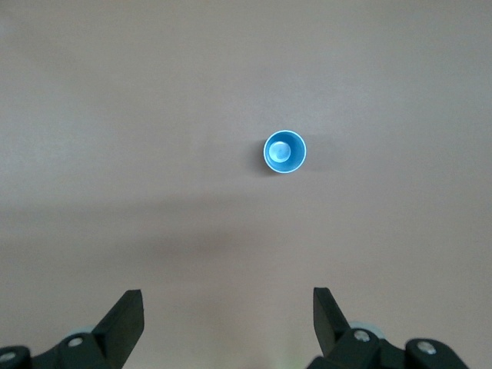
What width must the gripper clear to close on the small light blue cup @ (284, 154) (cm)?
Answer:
Roughly 8.8 cm.
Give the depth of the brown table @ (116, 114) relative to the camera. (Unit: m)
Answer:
Depth: 0.651 m.
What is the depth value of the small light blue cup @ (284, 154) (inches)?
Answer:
Somewhere near 25.0 in.
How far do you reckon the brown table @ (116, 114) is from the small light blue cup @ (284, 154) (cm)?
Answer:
About 37.8 cm.
